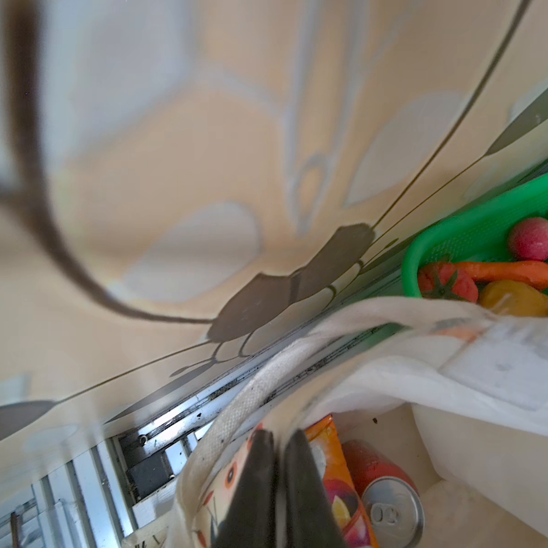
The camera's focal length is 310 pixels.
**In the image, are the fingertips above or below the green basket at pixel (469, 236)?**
The fingertips appear below the green basket at pixel (469, 236) in the image.

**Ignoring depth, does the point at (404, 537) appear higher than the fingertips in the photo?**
No.

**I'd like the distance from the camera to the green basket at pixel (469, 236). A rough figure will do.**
Its depth is about 15 inches.

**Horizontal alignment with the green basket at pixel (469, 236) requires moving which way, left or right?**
Right, judging by the image.

